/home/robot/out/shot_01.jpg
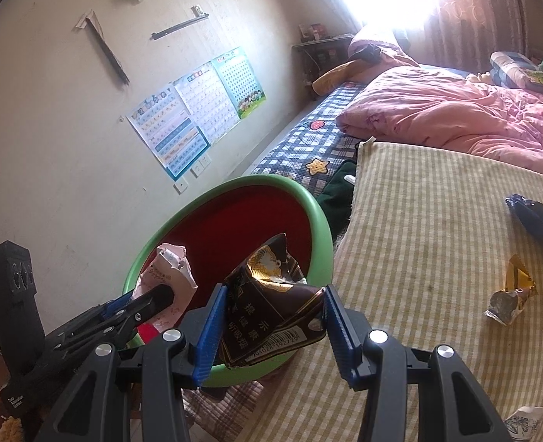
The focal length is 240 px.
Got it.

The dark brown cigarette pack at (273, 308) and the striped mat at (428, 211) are 21.8 centimeters apart.
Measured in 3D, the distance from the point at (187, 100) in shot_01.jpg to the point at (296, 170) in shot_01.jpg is 104.4 centimeters.
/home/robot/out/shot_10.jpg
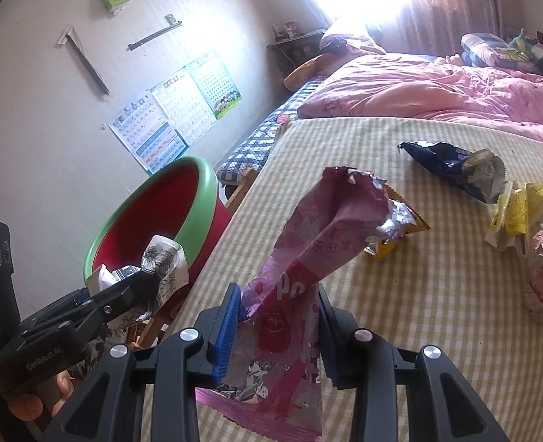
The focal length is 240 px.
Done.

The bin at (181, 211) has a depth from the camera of 40.7 centimeters.
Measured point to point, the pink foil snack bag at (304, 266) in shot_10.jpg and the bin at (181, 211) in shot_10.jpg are 36.4 centimeters apart.
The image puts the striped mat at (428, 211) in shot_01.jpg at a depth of 22.3 centimeters.
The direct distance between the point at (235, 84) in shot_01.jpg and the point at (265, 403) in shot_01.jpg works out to 198.4 centimeters.
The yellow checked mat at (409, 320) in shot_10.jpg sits 14.4 centimeters from the camera.
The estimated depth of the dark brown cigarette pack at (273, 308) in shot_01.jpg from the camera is 10.0 centimeters.
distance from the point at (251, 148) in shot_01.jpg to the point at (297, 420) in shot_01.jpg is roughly 199.7 centimeters
